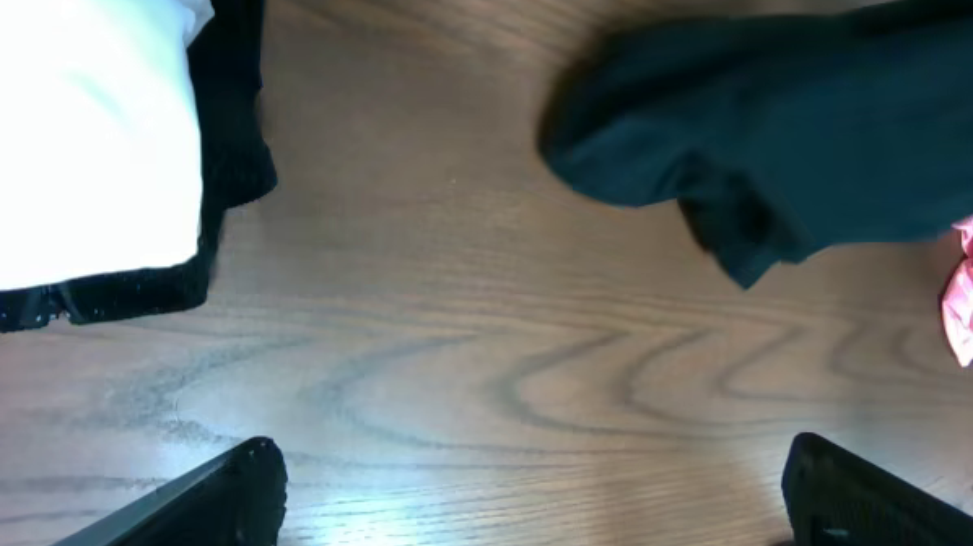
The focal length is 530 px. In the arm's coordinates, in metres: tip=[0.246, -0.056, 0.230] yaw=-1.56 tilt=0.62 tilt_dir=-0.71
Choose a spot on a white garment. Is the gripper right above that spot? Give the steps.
White garment: at (100, 121)
Going straight down, the gripper lands at: (350, 329)
Offset right in the image ≈ -0.097 m
Offset up in the image ≈ 0.087 m
Image right, in the arm's axes = (cos(yaw), sin(yaw)) = (cos(-1.56), sin(-1.56)) = (0.011, -1.000)
Image up, in the arm's axes = (-sin(yaw), cos(yaw)) = (1.000, 0.011)
Move = offset right * image right + offset up * image up = -0.097 * (0.011, -1.000) + 0.087 * (1.000, 0.011) = (0.086, 0.098) m
Goal = tip + move = (0.246, -0.056) + (0.086, 0.098) = (0.332, 0.042) m
Length of the move = sqrt(0.086^2 + 0.098^2) = 0.130 m
Lined up (within 0.02 m)? 0.130 >= 0.02, so no
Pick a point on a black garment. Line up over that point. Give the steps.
Black garment: at (106, 298)
Going straight down, the gripper lands at: (350, 329)
Offset right in the image ≈ -0.114 m
Offset up in the image ≈ 0.021 m
Image right, in the arm's axes = (cos(yaw), sin(yaw)) = (cos(-1.56), sin(-1.56)) = (0.011, -1.000)
Image up, in the arm's axes = (-sin(yaw), cos(yaw)) = (1.000, 0.011)
Move = offset right * image right + offset up * image up = -0.114 * (0.011, -1.000) + 0.021 * (1.000, 0.011) = (0.020, 0.114) m
Goal = tip + move = (0.246, -0.056) + (0.020, 0.114) = (0.266, 0.058) m
Length of the move = sqrt(0.020^2 + 0.114^2) = 0.116 m
Lined up before the move (within 0.02 m)? 0.116 >= 0.02, so no
